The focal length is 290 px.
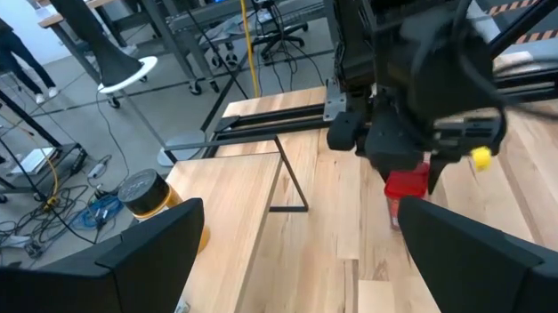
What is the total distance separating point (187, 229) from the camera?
0.090 meters

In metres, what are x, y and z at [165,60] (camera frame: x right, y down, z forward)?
(-1.552, -1.313, 3.960)

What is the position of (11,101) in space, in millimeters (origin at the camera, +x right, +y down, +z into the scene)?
(-2184, -446, 2334)

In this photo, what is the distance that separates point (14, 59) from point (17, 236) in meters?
2.203

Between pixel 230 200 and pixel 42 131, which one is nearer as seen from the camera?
pixel 230 200

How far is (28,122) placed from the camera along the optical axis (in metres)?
2.458

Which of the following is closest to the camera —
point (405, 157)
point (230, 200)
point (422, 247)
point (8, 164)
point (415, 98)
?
point (422, 247)

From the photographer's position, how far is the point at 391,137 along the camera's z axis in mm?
283

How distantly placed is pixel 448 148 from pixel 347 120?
0.123 metres

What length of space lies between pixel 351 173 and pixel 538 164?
28.7 centimetres

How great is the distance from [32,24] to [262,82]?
3.434 m

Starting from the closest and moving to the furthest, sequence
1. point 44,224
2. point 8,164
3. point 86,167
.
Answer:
point 44,224 → point 86,167 → point 8,164

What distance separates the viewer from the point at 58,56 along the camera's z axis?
4070mm

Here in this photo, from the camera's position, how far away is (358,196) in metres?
0.509

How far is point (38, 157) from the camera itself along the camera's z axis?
2.591m

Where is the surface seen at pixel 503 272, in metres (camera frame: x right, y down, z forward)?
(0.050, 0.026, 0.063)

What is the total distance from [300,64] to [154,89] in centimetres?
180.6

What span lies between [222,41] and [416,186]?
7.789 ft

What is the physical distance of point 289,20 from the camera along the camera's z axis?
220.8 centimetres

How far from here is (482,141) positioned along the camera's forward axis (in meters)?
0.274

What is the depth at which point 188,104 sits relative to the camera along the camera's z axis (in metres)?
2.767

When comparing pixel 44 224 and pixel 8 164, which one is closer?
pixel 44 224

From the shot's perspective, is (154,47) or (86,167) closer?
(86,167)
